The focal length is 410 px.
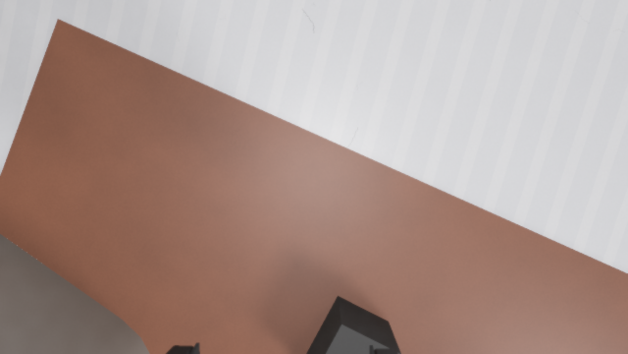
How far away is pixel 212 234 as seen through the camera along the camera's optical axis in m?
0.183

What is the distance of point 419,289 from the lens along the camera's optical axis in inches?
7.30

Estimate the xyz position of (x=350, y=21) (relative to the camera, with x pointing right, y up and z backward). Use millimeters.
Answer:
(16, 66, -175)

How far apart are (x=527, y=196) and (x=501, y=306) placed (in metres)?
0.051

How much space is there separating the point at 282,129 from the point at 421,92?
0.062 meters

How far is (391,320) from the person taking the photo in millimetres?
187

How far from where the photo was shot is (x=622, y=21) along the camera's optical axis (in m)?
0.174

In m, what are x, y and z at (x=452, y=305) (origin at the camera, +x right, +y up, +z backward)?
(0.063, -0.058, -0.186)

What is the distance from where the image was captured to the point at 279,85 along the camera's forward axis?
0.582ft

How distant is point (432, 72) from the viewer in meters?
0.177

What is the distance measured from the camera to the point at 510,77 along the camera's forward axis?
0.177m

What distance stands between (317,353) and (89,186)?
4.78 inches

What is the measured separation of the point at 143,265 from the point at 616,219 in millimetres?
211

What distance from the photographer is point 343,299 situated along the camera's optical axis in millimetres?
185

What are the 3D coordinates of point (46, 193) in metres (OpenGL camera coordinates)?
(-0.117, -0.007, -0.181)

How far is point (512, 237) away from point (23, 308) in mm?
201

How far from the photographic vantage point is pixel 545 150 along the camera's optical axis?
180mm

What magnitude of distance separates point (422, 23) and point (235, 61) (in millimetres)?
81
